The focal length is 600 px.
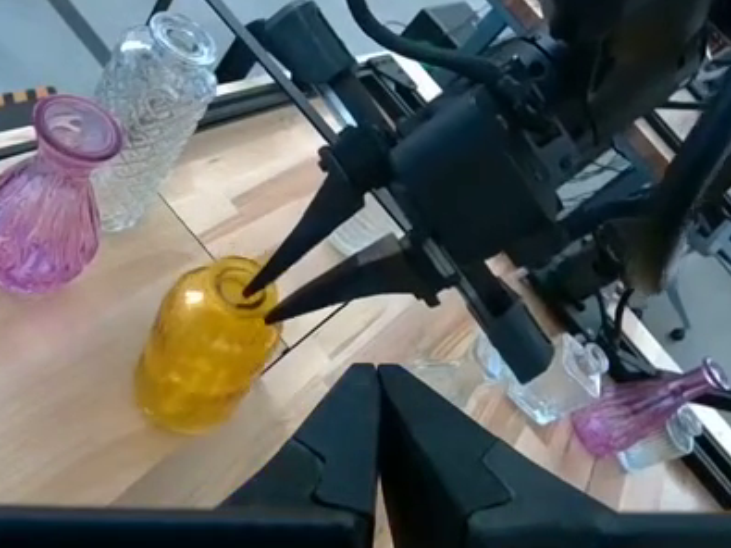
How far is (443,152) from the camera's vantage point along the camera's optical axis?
0.702ft

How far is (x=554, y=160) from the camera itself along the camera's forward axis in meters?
0.238

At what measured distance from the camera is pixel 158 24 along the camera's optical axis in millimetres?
290

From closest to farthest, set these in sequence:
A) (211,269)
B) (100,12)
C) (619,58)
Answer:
(619,58), (211,269), (100,12)

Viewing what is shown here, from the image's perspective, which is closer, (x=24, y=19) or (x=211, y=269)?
(x=211, y=269)

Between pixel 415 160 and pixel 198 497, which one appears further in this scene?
pixel 198 497

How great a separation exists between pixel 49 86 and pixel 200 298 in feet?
5.207

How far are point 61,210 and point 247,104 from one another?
1.101ft

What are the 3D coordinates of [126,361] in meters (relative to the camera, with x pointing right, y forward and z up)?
(-0.134, 0.327, -0.049)

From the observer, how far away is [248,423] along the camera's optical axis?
16.04 inches

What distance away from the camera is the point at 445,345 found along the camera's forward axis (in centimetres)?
58.8

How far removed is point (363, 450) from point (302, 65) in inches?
7.54

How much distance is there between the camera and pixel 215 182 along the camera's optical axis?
51.3cm

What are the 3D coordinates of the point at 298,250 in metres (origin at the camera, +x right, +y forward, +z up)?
(-0.030, 0.262, 0.010)

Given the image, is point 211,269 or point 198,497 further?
point 198,497

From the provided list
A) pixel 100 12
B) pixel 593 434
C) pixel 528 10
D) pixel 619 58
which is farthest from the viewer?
pixel 100 12

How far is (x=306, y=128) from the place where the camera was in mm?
641

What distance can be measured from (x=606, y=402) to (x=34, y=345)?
550 millimetres

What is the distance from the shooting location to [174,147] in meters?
0.333

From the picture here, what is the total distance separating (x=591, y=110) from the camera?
0.238 meters

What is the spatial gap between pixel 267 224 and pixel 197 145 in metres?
0.093

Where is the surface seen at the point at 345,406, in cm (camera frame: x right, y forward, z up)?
(-0.3, 8.5, -1.9)

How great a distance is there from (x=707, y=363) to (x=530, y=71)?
1.557 feet
